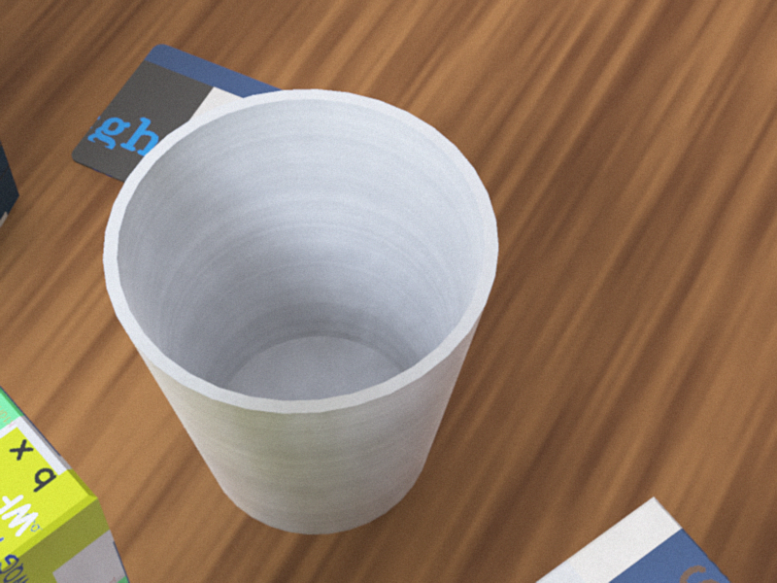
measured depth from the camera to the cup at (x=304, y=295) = 414 mm
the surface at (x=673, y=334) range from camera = 432 mm
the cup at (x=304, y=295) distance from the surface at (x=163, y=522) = 72 mm
